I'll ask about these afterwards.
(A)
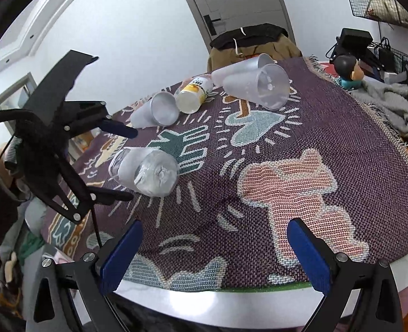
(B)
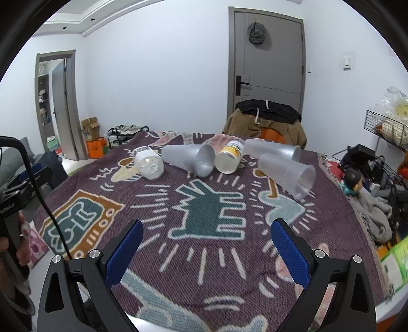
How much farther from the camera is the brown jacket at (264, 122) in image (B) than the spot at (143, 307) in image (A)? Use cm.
90.3 cm
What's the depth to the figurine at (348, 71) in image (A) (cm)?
roughly 21.9 cm
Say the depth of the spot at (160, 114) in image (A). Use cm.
roughly 38.7 cm
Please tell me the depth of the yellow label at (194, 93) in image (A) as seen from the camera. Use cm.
roughly 38.3 cm
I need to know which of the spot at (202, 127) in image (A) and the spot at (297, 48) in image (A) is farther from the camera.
the spot at (297, 48) in image (A)
